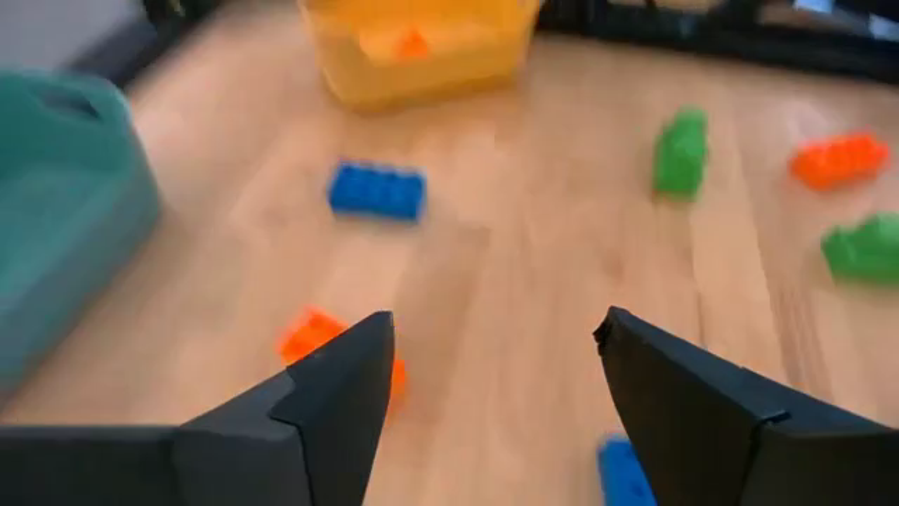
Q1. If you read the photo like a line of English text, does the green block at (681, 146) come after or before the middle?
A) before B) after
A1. B

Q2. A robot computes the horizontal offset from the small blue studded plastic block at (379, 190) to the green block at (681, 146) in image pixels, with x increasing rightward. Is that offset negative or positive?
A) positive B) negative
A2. A

